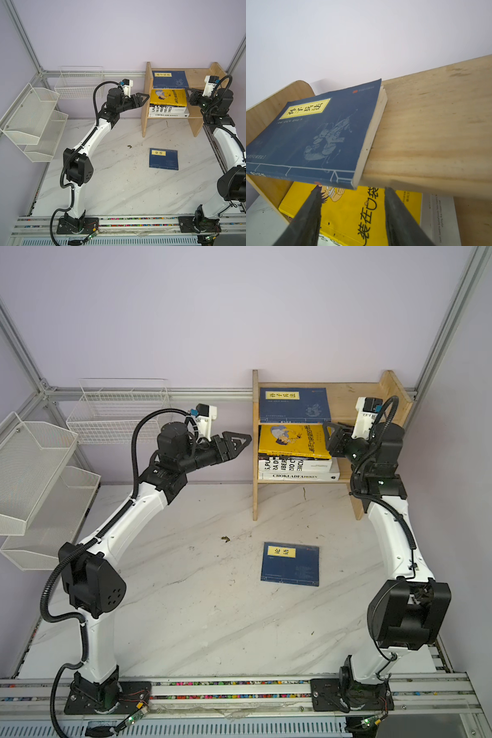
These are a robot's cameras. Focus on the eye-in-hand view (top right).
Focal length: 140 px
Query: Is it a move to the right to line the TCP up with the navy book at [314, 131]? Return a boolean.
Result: false
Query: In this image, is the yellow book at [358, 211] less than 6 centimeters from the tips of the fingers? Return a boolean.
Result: false
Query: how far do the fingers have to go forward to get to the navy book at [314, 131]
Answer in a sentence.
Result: Only counting the approach direction, the navy book at [314, 131] is forward of the fingertip plane by 3.0 inches.
